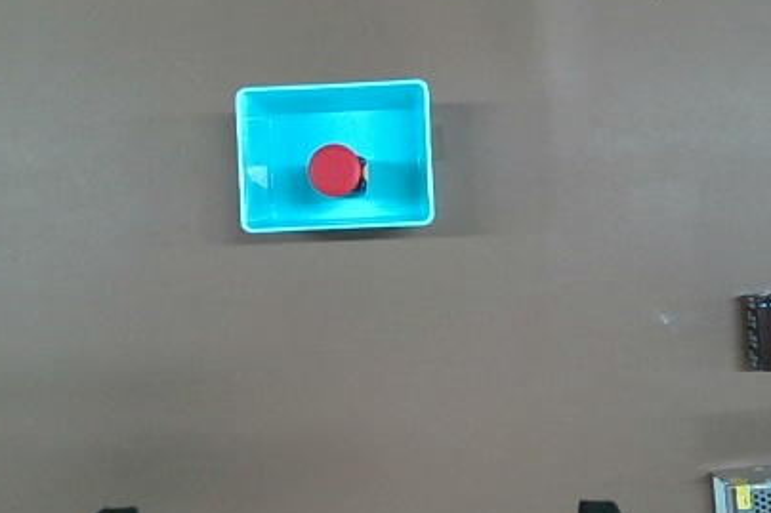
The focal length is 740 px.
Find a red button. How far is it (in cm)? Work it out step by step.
Pixel: (334, 168)
Opposite edges: (308, 169), (361, 169)
Apparent size = 361 - 308 = 53 px
Physical size ≈ 3.9 cm
Depth = focal length * physical size / apparent size = 740 * 3.9 / 53 = 54.5 cm
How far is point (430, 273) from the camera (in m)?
0.617
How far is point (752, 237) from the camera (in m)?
0.611
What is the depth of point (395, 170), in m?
0.616
